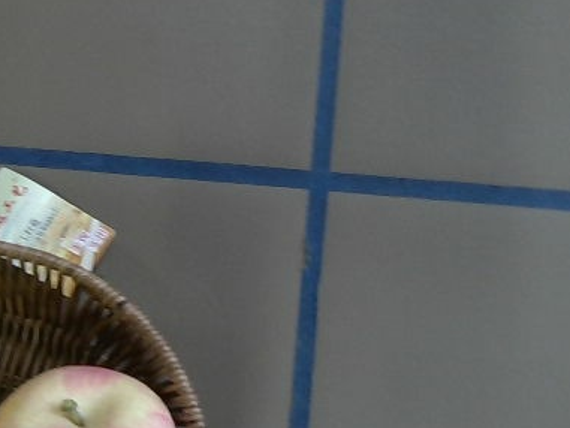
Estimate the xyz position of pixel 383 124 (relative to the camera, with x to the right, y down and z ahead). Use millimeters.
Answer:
(51, -46, 365)

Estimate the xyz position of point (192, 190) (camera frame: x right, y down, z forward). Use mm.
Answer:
(-49, -12, 362)

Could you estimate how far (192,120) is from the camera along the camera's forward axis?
0.37 metres

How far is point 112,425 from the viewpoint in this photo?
0.903ft

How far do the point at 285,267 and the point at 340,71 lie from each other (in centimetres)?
10.7

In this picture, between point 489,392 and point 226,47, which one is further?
point 226,47

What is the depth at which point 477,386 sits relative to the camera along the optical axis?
1.139 feet

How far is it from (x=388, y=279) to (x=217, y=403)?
4.22 inches

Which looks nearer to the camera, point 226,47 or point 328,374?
point 328,374

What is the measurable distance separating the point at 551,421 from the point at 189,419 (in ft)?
0.58

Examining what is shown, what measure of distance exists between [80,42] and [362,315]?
0.21 meters

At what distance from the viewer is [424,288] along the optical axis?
0.35 m

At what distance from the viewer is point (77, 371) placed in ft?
0.98

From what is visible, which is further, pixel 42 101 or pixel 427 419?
pixel 42 101

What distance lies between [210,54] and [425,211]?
14.0 cm

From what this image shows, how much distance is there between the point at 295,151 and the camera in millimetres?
364

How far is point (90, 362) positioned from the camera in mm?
343

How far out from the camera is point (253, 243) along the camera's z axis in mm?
358

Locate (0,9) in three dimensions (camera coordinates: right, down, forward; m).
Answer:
(-0.157, -0.113, 0.376)

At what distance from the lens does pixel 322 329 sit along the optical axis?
1.154ft

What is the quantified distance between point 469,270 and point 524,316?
1.38 inches
